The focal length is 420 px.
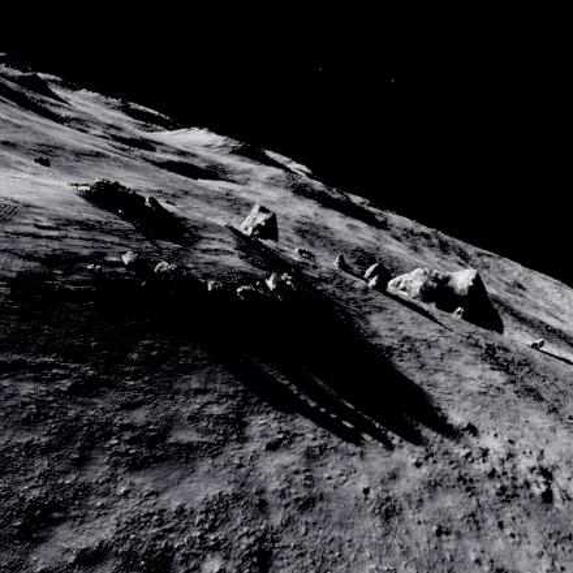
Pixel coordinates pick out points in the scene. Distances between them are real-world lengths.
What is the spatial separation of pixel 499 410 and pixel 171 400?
18.6 meters

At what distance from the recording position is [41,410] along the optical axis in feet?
29.3

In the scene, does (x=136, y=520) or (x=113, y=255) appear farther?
(x=113, y=255)

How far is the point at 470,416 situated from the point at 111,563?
18023 millimetres

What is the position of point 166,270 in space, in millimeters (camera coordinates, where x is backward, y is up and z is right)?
(-16932, 682, -4983)

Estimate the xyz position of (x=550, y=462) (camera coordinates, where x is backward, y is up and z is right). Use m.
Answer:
(-19.08, -7.80, 11.64)

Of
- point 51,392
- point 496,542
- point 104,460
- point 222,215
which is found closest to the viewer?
point 104,460

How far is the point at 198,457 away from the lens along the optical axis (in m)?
10.1

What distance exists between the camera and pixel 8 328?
10904 mm

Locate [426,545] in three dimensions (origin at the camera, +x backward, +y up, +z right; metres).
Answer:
(-10.87, -6.57, 3.54)

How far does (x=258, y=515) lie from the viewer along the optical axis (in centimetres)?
939

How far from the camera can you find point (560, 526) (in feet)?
47.2

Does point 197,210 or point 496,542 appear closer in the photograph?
point 496,542

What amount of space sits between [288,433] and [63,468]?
6.64 meters

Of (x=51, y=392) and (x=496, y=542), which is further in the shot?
(x=496, y=542)

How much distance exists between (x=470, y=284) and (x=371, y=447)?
45.6 meters

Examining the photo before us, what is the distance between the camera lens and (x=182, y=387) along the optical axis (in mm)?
12492

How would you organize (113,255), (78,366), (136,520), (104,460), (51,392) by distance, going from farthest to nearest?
(113,255), (78,366), (51,392), (104,460), (136,520)

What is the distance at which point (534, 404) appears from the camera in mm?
26547

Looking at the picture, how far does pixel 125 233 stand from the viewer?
19484 mm

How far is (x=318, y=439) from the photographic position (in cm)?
1327

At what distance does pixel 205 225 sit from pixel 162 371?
16.9 metres

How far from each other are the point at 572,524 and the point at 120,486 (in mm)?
15226
